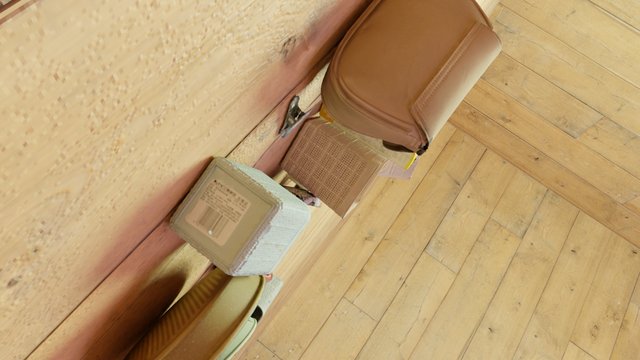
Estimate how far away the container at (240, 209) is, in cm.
43.9
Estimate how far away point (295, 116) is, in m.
0.494
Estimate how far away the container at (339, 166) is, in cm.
61.8
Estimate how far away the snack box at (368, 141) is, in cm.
62.2
